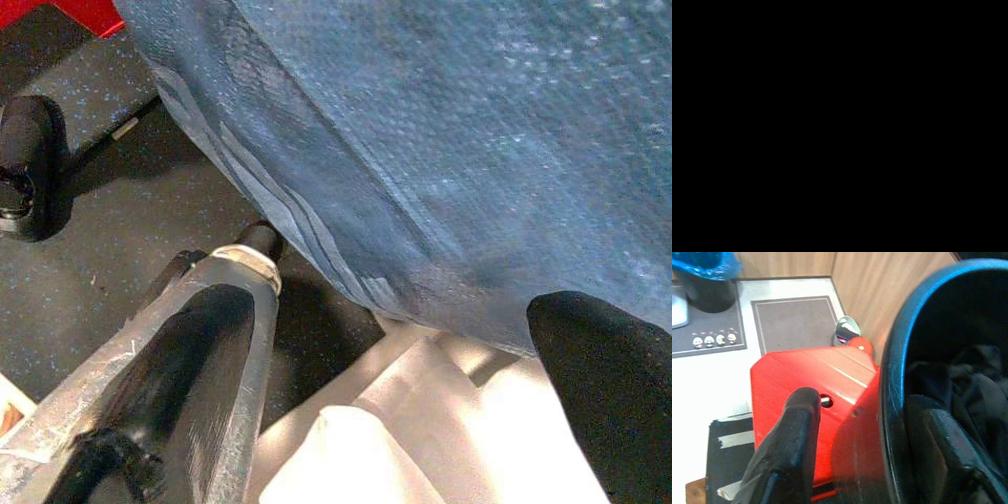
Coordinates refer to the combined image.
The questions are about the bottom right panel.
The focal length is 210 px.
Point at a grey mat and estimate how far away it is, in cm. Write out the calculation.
Location: (795, 323)
Endpoints: (756, 328), (836, 317)
Size in the image = sqrt((836 - 756)^2 + (328 - 317)^2) = 81 px
Physical size ≈ 41.7 cm
Distance from the camera = focal length * physical size / size in the image = 210 * 41.7 / 81 = 108.1 cm
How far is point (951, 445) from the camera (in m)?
0.062
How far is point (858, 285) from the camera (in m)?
0.963
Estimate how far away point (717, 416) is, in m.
0.840
